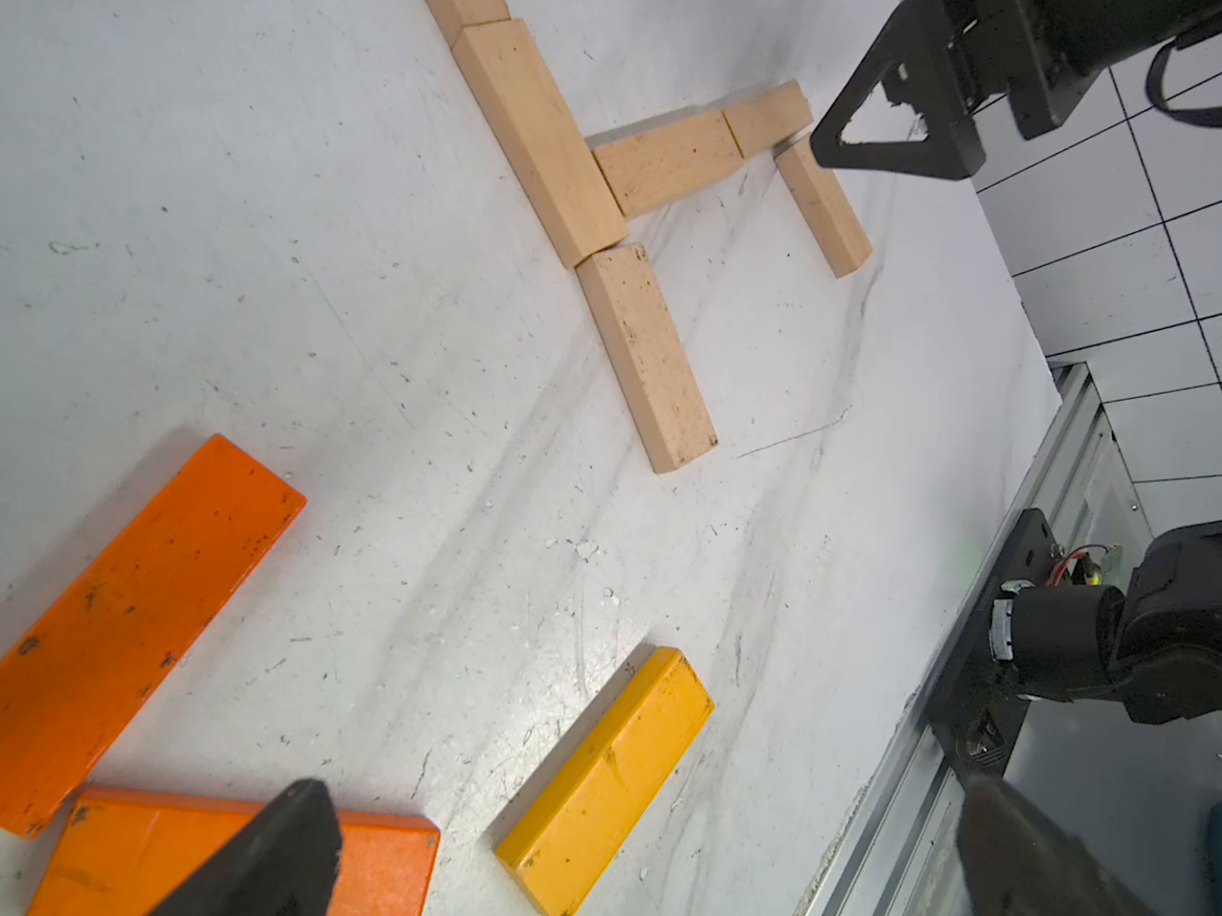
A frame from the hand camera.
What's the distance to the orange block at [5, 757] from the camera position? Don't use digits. five inches
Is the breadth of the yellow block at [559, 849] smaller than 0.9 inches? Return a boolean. false
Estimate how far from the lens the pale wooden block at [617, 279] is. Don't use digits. ten inches
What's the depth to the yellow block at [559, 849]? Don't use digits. eight inches
